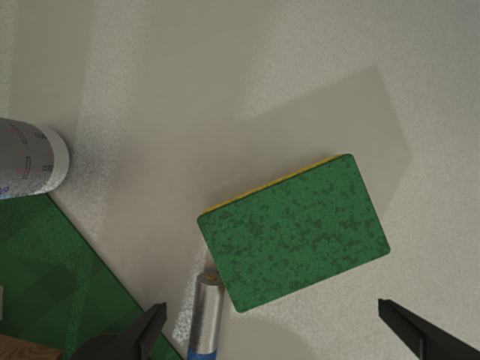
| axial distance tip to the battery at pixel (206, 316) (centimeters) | 7 |
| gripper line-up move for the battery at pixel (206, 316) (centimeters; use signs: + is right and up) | (-4, -4) |
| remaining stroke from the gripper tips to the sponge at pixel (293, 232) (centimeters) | 6 |
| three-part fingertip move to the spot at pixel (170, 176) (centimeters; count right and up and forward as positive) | (-6, 5, 9) |
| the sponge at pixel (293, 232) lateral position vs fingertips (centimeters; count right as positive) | 2 |
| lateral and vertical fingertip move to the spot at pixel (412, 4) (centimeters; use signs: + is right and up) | (11, 17) |
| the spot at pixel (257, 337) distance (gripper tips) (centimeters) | 12 |
